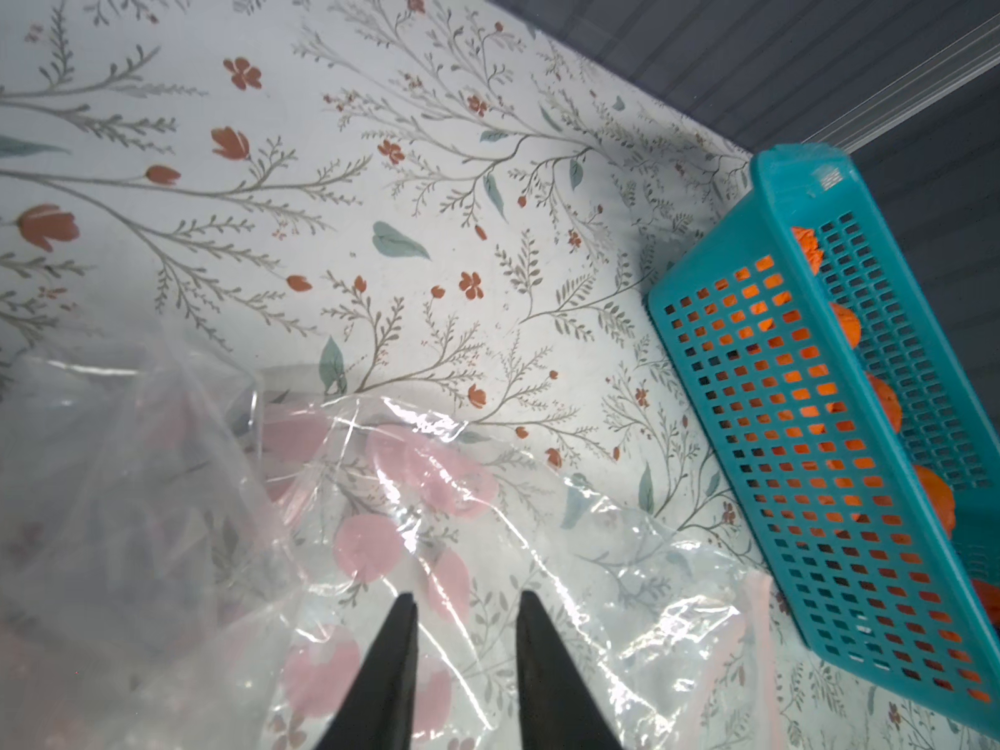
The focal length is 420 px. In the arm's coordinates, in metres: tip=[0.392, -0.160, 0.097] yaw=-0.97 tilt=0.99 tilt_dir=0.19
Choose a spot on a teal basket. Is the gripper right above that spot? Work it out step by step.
Teal basket: at (870, 571)
Where the gripper would land: (352, 595)
Gap right in the image ≈ 0.285 m
Gap up in the image ≈ 0.006 m
Image right, in the arm's axes = (cos(yaw), sin(yaw)) = (cos(-0.97), sin(-0.97)) = (0.565, -0.825)
Image up, in the arm's axes = (-sin(yaw), cos(yaw)) = (0.825, 0.565)
Move = gap right · image right + gap up · image up = 0.285 · (0.565, -0.825) + 0.006 · (0.825, 0.565) = (0.166, -0.232) m
Target = tip + move = (0.392, -0.160) + (0.166, -0.232) = (0.558, -0.392) m
Distance to move = √(0.166² + (-0.232)²) = 0.285 m
Lined up (within 0.02 m)? 0.285 ≥ 0.02, so no
